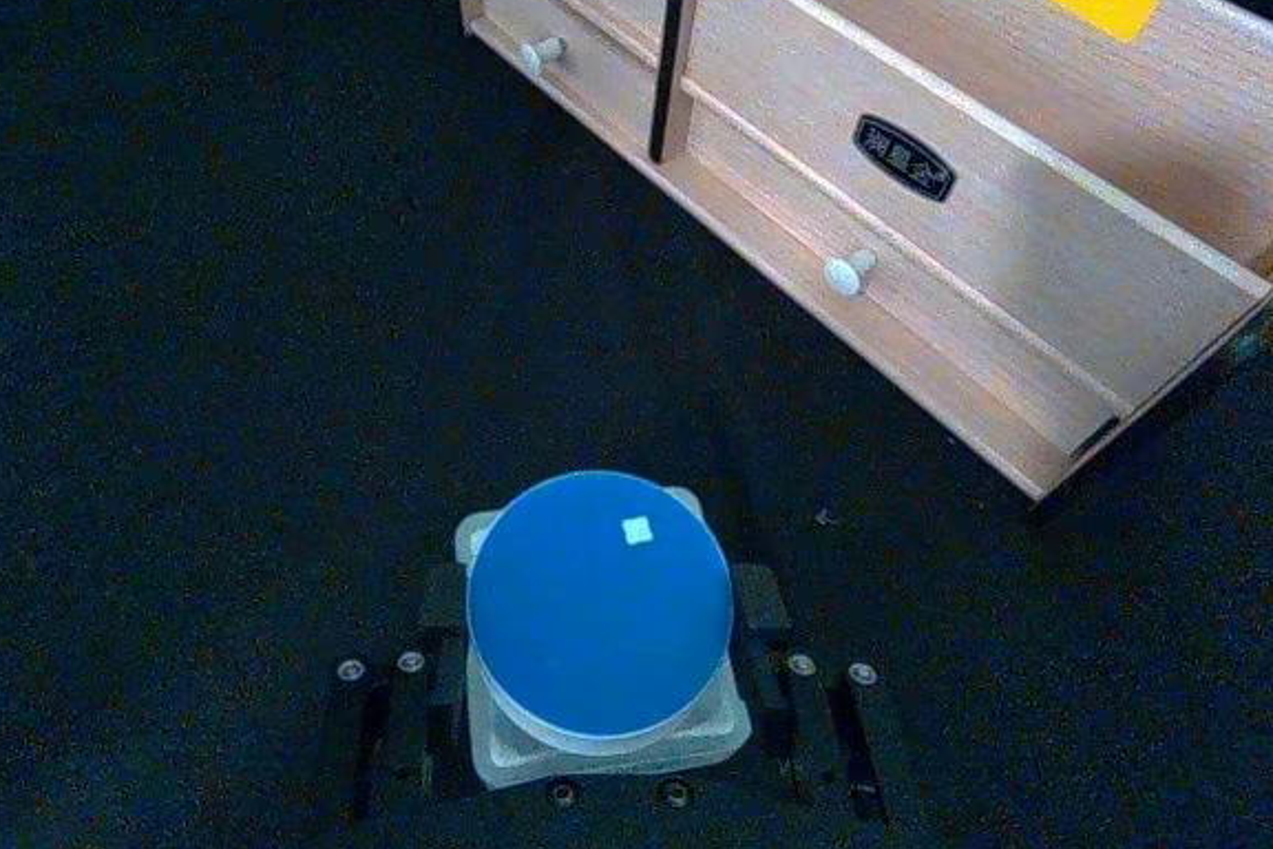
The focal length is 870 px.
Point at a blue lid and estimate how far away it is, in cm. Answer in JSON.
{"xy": [597, 584], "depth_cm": 15.1}
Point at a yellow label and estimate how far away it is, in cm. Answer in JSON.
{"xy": [1108, 1], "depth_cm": 21.9}
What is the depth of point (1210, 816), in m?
0.201
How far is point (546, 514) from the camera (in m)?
0.157
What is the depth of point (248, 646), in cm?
22.1
